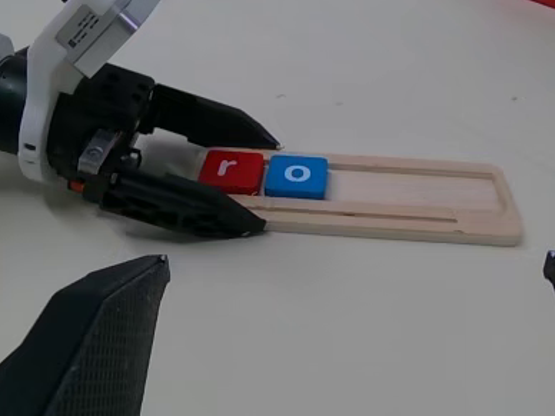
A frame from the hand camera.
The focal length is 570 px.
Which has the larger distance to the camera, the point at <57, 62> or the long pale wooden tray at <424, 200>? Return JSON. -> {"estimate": "long pale wooden tray at <424, 200>"}
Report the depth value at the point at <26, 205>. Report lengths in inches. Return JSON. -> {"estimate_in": 12.4}
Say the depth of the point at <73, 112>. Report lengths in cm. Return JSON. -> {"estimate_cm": 27.2}
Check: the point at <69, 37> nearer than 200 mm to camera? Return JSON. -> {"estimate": false}
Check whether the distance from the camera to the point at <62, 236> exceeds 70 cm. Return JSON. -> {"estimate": false}
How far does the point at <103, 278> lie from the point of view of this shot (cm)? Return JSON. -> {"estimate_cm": 8.5}
